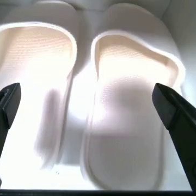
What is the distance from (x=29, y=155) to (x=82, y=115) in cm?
5.7

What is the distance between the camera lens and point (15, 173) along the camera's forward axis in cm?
13.4

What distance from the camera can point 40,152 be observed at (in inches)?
5.54

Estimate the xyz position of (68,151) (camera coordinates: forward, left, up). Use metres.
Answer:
(0.151, 0.026, -0.046)

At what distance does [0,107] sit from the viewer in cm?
8.7

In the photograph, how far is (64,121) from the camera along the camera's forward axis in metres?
0.160

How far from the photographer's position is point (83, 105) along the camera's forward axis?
0.554 ft

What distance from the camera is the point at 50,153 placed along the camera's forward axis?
0.142 m

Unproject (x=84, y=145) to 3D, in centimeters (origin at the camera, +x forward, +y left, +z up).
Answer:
(15.0, 1.2, -4.0)

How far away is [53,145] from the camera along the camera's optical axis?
0.145 meters

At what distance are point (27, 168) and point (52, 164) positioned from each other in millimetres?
20

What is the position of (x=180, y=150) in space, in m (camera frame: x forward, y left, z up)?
(0.097, -0.042, -0.027)

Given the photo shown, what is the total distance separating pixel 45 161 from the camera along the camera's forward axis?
0.139 meters

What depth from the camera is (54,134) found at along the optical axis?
0.149 metres
